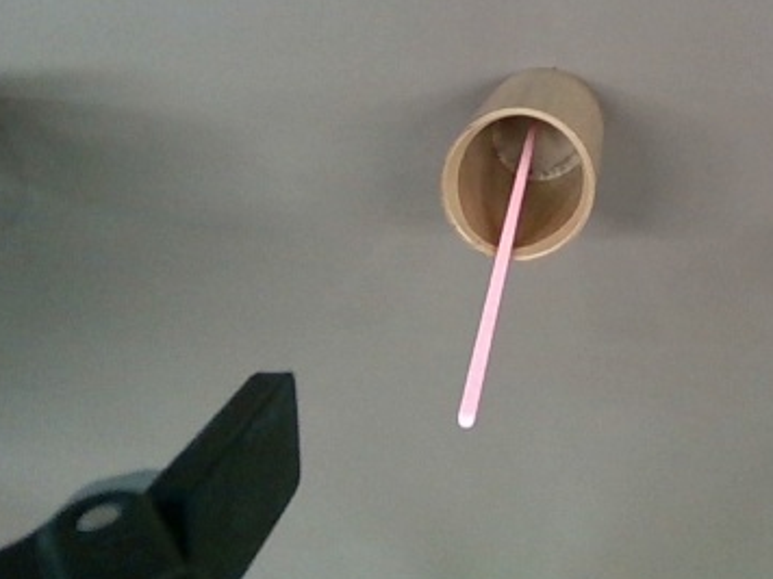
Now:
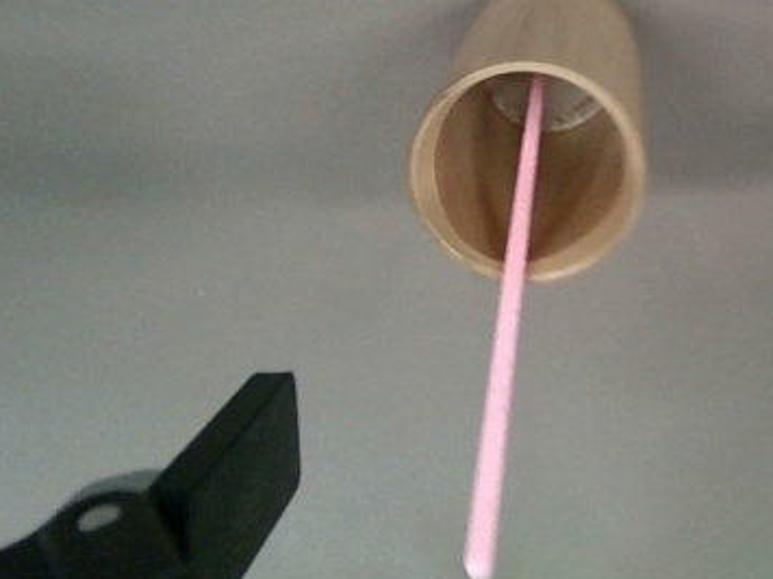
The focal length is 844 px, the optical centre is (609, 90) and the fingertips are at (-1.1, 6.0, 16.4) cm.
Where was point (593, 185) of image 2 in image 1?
[563, 207]
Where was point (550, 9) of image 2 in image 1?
[543, 84]
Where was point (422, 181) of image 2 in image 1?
[448, 183]
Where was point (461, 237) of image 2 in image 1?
[470, 226]
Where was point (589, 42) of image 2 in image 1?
[568, 105]
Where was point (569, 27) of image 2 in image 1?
[556, 94]
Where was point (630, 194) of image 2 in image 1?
[585, 202]
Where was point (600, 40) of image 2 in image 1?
[576, 105]
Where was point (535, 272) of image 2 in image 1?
[518, 254]
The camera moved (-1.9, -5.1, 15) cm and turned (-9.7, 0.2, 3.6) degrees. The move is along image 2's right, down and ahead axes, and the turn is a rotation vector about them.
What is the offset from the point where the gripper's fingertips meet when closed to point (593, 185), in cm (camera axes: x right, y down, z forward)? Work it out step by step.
In image 1: (563, 207)
Lens distortion: small
With the camera's turn undone = (563, 207) rotated by (9.7, -0.2, -3.6) degrees = (563, 66)
Shift in y = 66 - 185 = -119 px
Pixels from centre = 66 - 90 = -24 px
Depth = (focal length * move down - pixels from centre * move ahead) / shift = (844 * (-5.1) - (-24) * 15) / (-119) = (-4304.4 - (-360)) / (-119) = -3944.4 / (-119) = 33.1 cm
Right of the camera = (x - centre x) * depth / focal length = (593 - 609) * 33.1 / 844 = -0.6 cm
Down from the camera = (y - centre y) * depth / focal length = (185 - 90) * 33.1 / 844 = 3.7 cm
From the fingertips = (right, down, depth) - fingertips = (-0.6, 3.7, 33.1) - (-1.1, 6.0, 16.4) = (0.5, -2.3, 16.7) cm
Is that point where the fingertips would close? no
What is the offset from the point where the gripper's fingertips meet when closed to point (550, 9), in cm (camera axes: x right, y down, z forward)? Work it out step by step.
In image 1: (543, 84)
Lens distortion: small
With the camera's turn undone = (543, 84) rotated by (9.7, -0.2, -3.6) degrees = (534, -56)
Shift in y = -56 - 9 = -65 px
Pixels from centre = -56 - 90 = -146 px
Depth = (focal length * move down - pixels from centre * move ahead) / shift = (844 * (-5.1) - (-146) * 15) / (-65) = (-4304.4 - (-2190)) / (-65) = -2114.4 / (-65) = 32.5 cm
Right of the camera = (x - centre x) * depth / focal length = (550 - 609) * 32.5 / 844 = -2.3 cm
Down from the camera = (y - centre y) * depth / focal length = (9 - 90) * 32.5 / 844 = -3.1 cm
From the fingertips = (right, down, depth) - fingertips = (-2.3, -3.1, 32.5) - (-1.1, 6.0, 16.4) = (-1.2, -9.1, 16.1) cm
Is that point where the fingertips would close? no
